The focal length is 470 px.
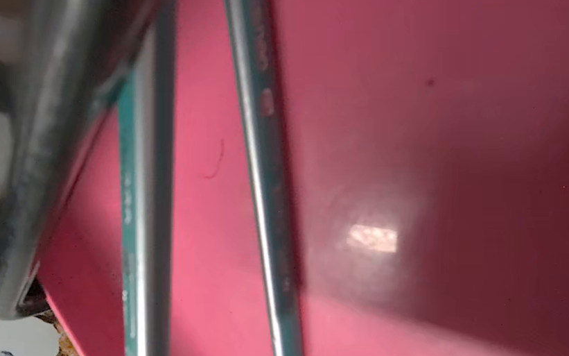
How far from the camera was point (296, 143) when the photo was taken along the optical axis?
0.098 m

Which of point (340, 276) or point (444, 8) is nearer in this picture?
point (444, 8)

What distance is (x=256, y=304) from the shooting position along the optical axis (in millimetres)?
124

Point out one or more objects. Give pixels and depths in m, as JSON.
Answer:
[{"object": "pink floor", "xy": [514, 263], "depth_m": 0.081}, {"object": "teal pencil", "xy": [142, 263], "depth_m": 0.064}]

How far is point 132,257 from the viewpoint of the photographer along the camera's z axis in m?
0.064

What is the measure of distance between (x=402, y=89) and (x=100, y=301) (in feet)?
0.399

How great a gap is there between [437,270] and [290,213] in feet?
0.100

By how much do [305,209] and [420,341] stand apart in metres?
0.032

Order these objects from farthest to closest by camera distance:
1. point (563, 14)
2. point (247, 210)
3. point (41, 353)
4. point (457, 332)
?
point (41, 353), point (247, 210), point (457, 332), point (563, 14)

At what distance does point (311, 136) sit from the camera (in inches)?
3.74

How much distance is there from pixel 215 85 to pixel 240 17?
0.062 feet

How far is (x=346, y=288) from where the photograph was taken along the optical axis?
104 mm

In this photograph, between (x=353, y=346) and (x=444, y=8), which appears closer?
(x=444, y=8)

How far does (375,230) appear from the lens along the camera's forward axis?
0.309ft

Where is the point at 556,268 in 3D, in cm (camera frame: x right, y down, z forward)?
(3.7, 1.3, 7.8)

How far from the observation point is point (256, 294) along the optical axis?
12.2 centimetres

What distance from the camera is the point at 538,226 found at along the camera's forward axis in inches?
3.05

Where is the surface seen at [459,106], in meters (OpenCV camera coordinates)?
(0.023, -0.009, 0.078)
